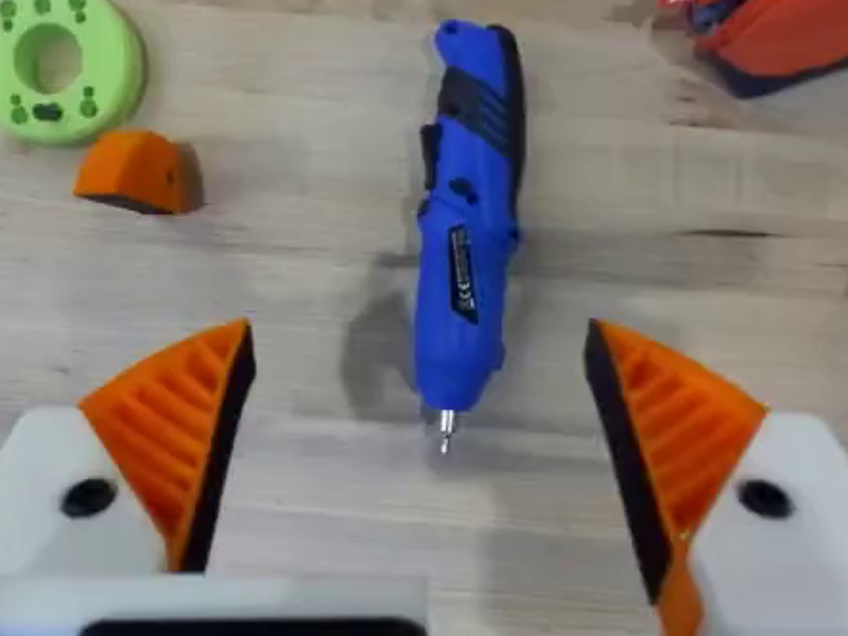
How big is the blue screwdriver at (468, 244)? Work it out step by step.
Real size ≈ 19.9 cm
Opposite edges: (461, 411), (479, 25)
Apparent size = √((479 − 461)² + (411 − 25)²) = 386 px
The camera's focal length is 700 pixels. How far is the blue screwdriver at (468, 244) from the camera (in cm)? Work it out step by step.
Distance from the camera = focal length × real size ÷ apparent size = 700 × 19.9 ÷ 386 = 36.1 cm
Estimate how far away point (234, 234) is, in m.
0.398
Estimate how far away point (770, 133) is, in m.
0.392
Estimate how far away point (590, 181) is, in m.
0.394
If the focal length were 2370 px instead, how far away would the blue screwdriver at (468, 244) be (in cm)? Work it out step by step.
Distance from the camera = focal length × real size ÷ apparent size = 2370 × 19.9 ÷ 386 = 122.2 cm
